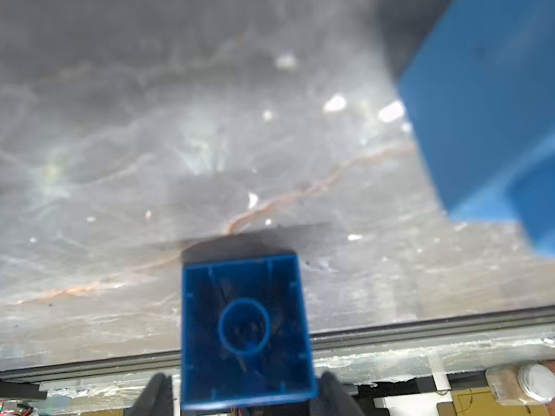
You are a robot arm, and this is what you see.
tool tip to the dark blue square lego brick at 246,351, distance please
The gap from the gripper tips to the dark blue square lego brick at 246,351 is around 1in.
